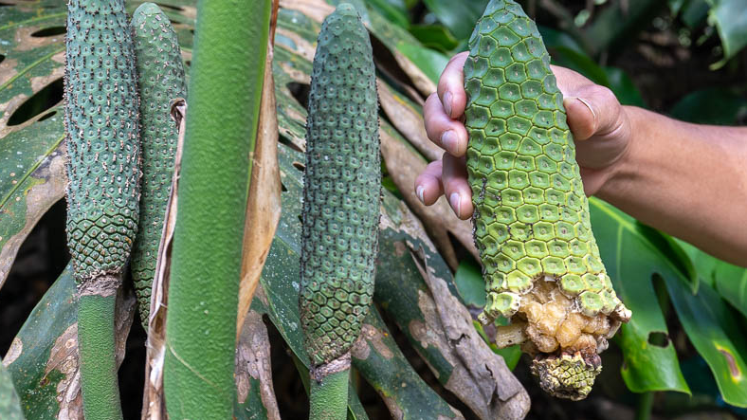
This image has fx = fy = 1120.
4 centimetres wide hole, the green monstera fruit at x=533, y=207 pass or not No
How big is the green monstera fruit at x=533, y=207 along its longest side? 22 centimetres
